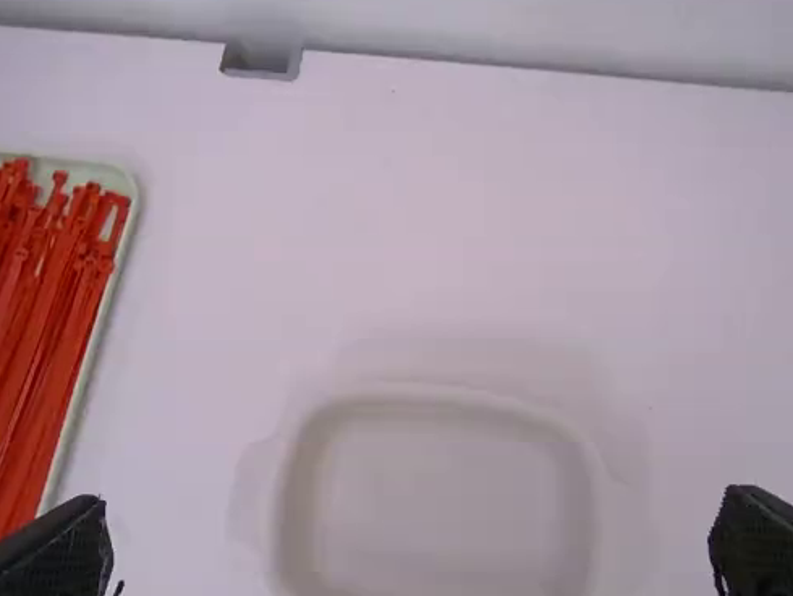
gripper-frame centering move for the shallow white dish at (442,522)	0.018 m right; 0.228 m down.
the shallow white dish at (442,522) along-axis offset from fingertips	0.224 m.
